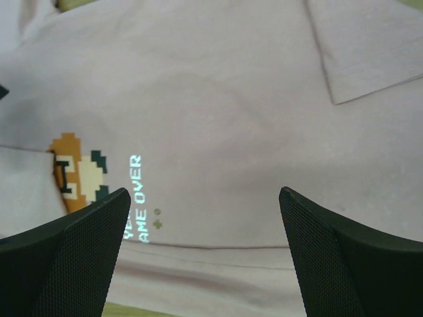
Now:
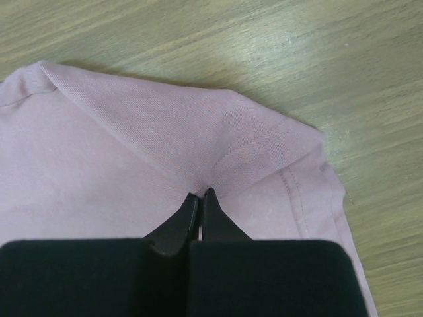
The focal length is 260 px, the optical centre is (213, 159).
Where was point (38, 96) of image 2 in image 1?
out of view
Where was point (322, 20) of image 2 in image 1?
out of view
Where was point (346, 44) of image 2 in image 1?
out of view
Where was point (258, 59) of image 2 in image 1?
out of view
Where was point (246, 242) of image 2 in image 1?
on the gripper
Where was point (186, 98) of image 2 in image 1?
out of view
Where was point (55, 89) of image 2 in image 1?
out of view
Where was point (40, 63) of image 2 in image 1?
out of view
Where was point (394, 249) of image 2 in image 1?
out of view
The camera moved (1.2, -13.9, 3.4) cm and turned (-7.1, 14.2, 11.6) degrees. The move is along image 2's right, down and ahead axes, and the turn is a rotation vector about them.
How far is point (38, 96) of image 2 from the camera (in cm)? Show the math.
Same point in image 1: out of view, so can't triangulate
Estimated depth ≈ 16.7 cm
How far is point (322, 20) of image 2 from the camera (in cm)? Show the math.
Same point in image 1: out of view, so can't triangulate
Estimated depth ≈ 15.2 cm
